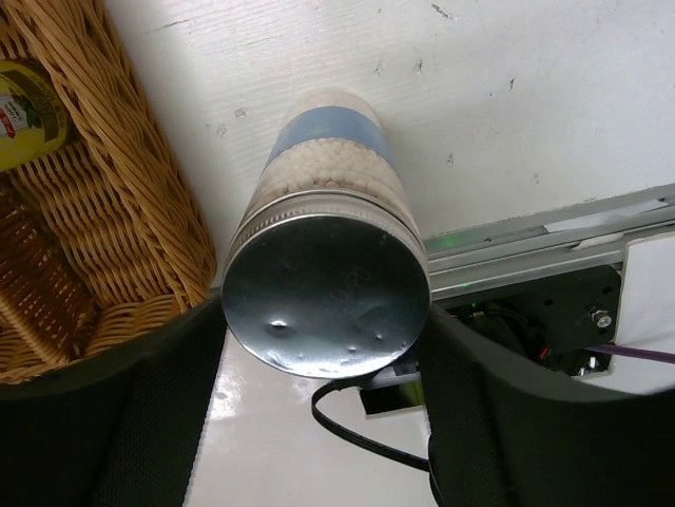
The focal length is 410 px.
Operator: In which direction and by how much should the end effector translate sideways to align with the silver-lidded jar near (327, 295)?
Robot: 0.4 centimetres to the right
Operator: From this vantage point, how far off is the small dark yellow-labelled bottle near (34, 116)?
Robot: 18.3 centimetres
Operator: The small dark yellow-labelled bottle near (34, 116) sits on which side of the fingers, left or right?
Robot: left
